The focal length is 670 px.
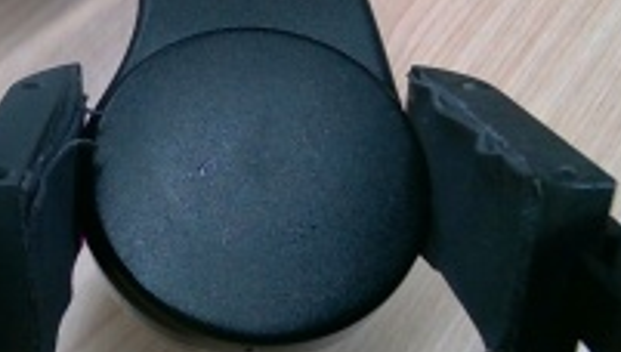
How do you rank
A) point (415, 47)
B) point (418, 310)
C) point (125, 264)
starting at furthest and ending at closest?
point (415, 47), point (418, 310), point (125, 264)

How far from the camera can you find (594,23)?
6.98 inches

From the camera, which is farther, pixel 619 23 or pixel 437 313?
pixel 619 23

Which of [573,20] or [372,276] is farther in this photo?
[573,20]

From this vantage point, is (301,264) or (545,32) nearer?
(301,264)

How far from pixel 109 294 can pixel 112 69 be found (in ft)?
0.166

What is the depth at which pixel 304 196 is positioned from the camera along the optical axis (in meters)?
0.083

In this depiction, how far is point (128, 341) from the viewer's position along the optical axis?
0.406 feet

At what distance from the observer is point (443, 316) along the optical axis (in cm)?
13.9

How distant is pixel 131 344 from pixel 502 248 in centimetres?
7.3

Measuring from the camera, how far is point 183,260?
0.250 feet

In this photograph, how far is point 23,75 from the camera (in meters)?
0.140

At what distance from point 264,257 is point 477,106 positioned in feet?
0.108

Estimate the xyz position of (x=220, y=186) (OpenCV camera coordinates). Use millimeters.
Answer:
(-11, 1, 81)

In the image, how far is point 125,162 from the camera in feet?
0.262

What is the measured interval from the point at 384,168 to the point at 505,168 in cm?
1.4

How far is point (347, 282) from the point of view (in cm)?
8.0

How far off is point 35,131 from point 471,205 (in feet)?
0.171

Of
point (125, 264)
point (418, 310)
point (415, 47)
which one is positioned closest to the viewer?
point (125, 264)

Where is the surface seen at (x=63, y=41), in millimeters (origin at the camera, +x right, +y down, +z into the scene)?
(-57, -31, 145)

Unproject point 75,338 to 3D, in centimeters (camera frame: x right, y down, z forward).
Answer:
(-4.4, 3.0, 12.2)

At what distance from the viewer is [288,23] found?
3.69 inches

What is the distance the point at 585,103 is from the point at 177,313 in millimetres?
124
